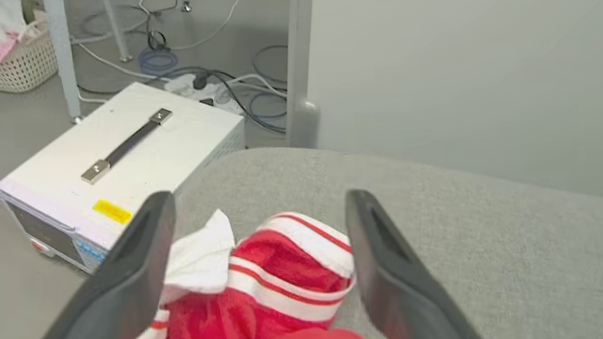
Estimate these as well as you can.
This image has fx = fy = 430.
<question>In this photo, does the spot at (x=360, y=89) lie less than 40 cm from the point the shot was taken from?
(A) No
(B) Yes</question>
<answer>A</answer>
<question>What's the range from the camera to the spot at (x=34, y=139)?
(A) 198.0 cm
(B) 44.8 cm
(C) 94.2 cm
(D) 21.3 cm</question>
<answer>C</answer>
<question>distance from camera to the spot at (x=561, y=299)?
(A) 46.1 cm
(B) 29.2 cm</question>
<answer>B</answer>
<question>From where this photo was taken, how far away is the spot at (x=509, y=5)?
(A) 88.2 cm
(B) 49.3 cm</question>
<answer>B</answer>
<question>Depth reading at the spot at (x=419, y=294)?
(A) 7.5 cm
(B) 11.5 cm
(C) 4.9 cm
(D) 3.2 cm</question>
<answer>A</answer>
